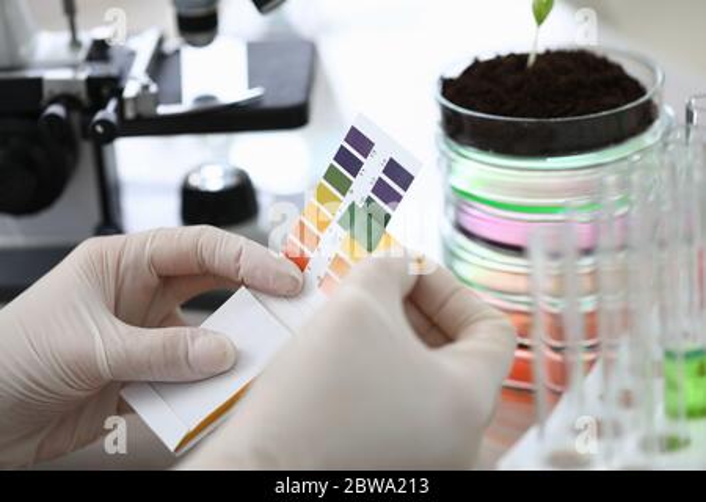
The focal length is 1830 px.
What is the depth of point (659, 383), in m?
0.64
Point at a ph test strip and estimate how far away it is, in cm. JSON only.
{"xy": [323, 267], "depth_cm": 72.5}
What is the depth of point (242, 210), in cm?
96.9
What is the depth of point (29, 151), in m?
0.92
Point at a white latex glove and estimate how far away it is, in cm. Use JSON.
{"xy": [374, 381], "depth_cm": 62.0}
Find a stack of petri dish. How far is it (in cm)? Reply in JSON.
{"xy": [537, 196], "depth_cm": 75.9}
